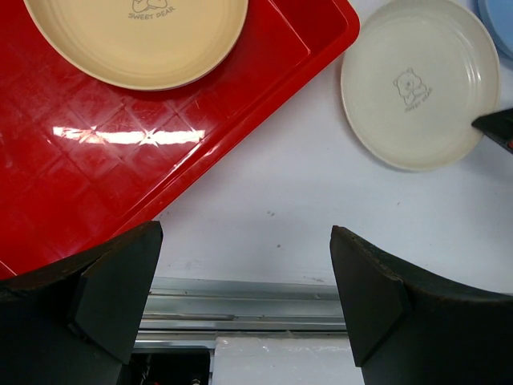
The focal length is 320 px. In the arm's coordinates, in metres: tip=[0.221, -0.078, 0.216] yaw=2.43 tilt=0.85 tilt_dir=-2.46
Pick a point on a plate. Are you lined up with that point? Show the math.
Plate: at (421, 74)
Spot straight below the gripper: (215, 200)
Offset right in the picture ≈ 0.250 m
Offset up in the picture ≈ 0.155 m
Picture right, in the arm's axes = (cos(yaw), sin(yaw)) = (cos(2.43), sin(2.43)) = (-0.757, 0.653)
Picture up, in the arm's axes = (-sin(yaw), cos(yaw)) = (-0.653, -0.757)
Move = offset right * picture right + offset up * picture up = 0.250 * (-0.757, 0.653) + 0.155 * (-0.653, -0.757) = (-0.290, 0.046) m
New position = tip + move = (0.221, -0.078) + (-0.290, 0.046) = (-0.069, -0.032) m
Length of the move = sqrt((-0.290)^2 + 0.046^2) = 0.294 m
Lined up (within 0.02 m)? 0.294 >= 0.02, so no
